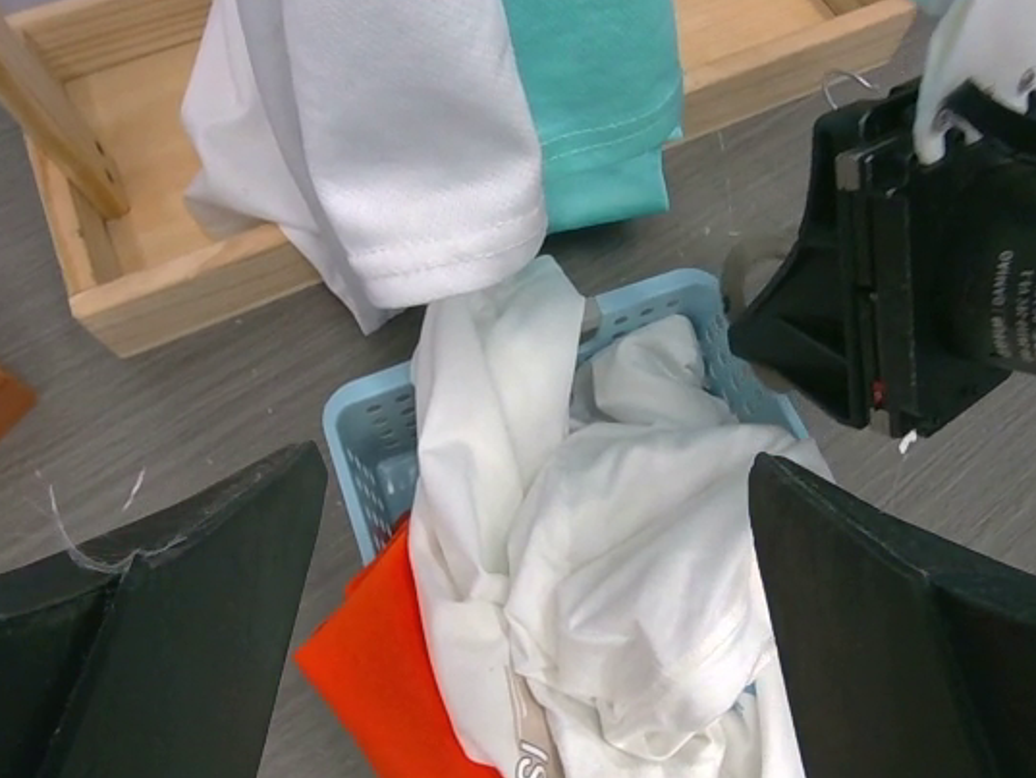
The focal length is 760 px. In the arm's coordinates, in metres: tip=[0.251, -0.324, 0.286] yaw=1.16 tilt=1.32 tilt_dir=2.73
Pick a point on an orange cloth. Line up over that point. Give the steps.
Orange cloth: pixel (367, 665)
Going straight down, the gripper lands at: (523, 592)
Gap right in the image ≈ -0.057 m
Gap up in the image ≈ -0.026 m
Image right, in the arm's axes = (cos(yaw), sin(yaw)) = (cos(1.16), sin(1.16)) = (0.399, 0.917)
Image up, in the arm's axes = (-sin(yaw), cos(yaw)) = (-0.917, 0.399)
Move = gap right × image right + gap up × image up = -0.057 × (0.399, 0.917) + (-0.026) × (-0.917, 0.399) = (0.001, -0.063) m
New position = tip + move = (0.251, -0.324) + (0.001, -0.063) = (0.252, -0.387) m
Length of the move = √(0.001² + (-0.063)²) = 0.063 m
Lined up before moving (within 0.02 m)? 0.063 ≥ 0.02, so no
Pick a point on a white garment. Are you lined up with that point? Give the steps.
White garment: pixel (355, 111)
Going straight down, the gripper lands at: (523, 592)
Gap right in the image ≈ -0.043 m
Gap up in the image ≈ 0.081 m
Image right, in the arm's axes = (cos(yaw), sin(yaw)) = (cos(1.16), sin(1.16)) = (0.399, 0.917)
Image up, in the arm's axes = (-sin(yaw), cos(yaw)) = (-0.917, 0.399)
Move = gap right × image right + gap up × image up = -0.043 × (0.399, 0.917) + 0.081 × (-0.917, 0.399) = (-0.091, -0.007) m
New position = tip + move = (0.251, -0.324) + (-0.091, -0.007) = (0.160, -0.331) m
Length of the move = √((-0.091)² + (-0.007)²) = 0.091 m
Lined up (within 0.02 m)? 0.091 ≥ 0.02, so no
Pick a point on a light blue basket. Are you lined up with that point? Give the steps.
Light blue basket: pixel (373, 414)
Going straight down, the gripper lands at: (523, 592)
Gap right in the image ≈ -0.074 m
Gap up in the image ≈ 0.093 m
Image right, in the arm's axes = (cos(yaw), sin(yaw)) = (cos(1.16), sin(1.16)) = (0.399, 0.917)
Image up, in the arm's axes = (-sin(yaw), cos(yaw)) = (-0.917, 0.399)
Move = gap right × image right + gap up × image up = -0.074 × (0.399, 0.917) + 0.093 × (-0.917, 0.399) = (-0.115, -0.031) m
New position = tip + move = (0.251, -0.324) + (-0.115, -0.031) = (0.136, -0.355) m
Length of the move = √((-0.115)² + (-0.031)²) = 0.119 m
Lined up (within 0.02 m)? 0.119 ≥ 0.02, so no
